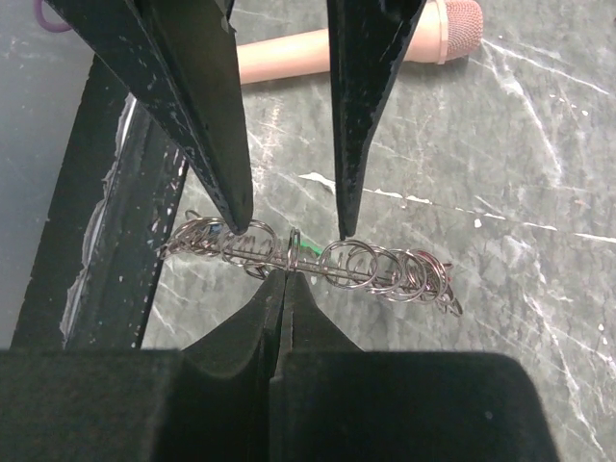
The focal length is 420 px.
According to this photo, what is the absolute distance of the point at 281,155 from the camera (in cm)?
36.9

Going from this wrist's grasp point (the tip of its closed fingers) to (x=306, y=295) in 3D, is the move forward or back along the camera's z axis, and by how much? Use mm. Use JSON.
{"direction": "back", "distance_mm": 31}

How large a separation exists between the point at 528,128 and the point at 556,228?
86 millimetres

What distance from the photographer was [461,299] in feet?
1.11

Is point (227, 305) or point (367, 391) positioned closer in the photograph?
point (367, 391)

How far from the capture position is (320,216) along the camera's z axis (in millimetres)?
359

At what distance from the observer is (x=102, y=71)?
391 millimetres

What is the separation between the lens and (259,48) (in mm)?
352

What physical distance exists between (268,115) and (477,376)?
1.195 feet

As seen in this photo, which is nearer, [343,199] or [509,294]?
[343,199]

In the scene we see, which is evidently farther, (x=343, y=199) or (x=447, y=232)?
(x=447, y=232)

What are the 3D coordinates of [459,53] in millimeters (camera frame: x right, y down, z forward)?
(122, -143, 335)

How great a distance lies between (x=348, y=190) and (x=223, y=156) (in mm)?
37

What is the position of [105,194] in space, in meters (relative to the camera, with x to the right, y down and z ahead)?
(-0.184, -0.033, 0.376)

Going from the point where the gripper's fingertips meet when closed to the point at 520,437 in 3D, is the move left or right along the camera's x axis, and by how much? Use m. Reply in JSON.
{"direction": "right", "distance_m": 0.023}

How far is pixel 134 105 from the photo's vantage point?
38.3 cm

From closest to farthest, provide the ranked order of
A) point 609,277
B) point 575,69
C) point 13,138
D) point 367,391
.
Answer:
point 367,391, point 609,277, point 575,69, point 13,138

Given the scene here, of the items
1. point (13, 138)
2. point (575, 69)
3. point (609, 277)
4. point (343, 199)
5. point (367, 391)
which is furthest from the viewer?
point (13, 138)

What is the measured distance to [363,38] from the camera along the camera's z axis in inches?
3.33

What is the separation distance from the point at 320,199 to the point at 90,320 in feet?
0.75

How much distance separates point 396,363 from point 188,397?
1.9 centimetres

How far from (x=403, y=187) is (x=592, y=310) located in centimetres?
17.6

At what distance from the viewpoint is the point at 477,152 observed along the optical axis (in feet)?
1.15

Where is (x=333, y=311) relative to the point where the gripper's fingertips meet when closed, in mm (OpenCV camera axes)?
(29, 49, 200)

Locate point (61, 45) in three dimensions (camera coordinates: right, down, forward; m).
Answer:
(-0.242, -0.181, 0.400)

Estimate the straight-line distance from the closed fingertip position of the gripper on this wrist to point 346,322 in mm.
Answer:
210

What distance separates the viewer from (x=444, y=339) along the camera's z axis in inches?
13.28
